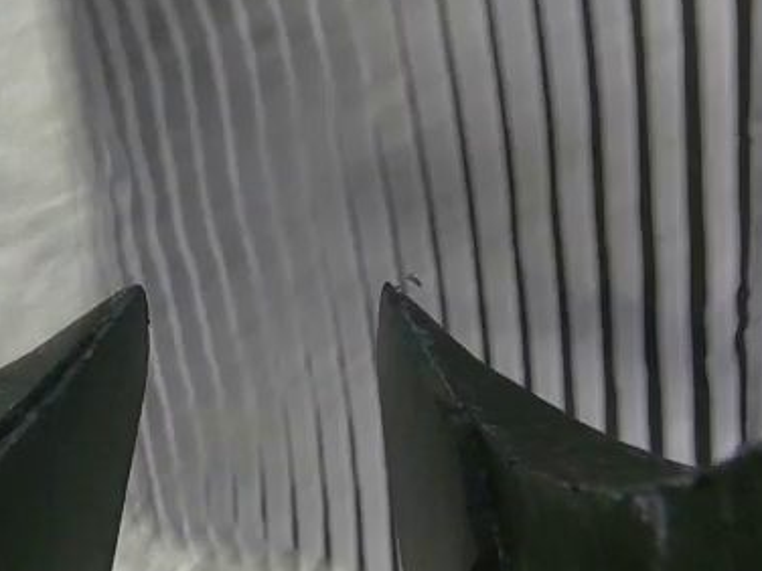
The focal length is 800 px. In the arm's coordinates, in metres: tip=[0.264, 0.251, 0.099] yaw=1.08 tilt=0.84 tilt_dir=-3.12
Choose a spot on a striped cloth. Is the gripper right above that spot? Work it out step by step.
Striped cloth: at (436, 33)
Spot straight below the gripper: (427, 227)
Offset right in the picture ≈ 0.002 m
Offset up in the picture ≈ 0.054 m
Picture right, in the arm's axes = (cos(yaw), sin(yaw)) = (cos(1.08), sin(1.08)) = (0.471, 0.882)
Picture up, in the arm's axes = (-sin(yaw), cos(yaw)) = (-0.882, 0.471)
Move = offset right × picture right + offset up × picture up = 0.002 × (0.471, 0.882) + 0.054 × (-0.882, 0.471) = (-0.047, 0.027) m
Goal = tip + move = (0.264, 0.251) + (-0.047, 0.027) = (0.217, 0.278) m
Length of the move = √((-0.047)² + 0.027²) = 0.054 m
Lined up (within 0.02 m)? 0.054 ≥ 0.02, so no
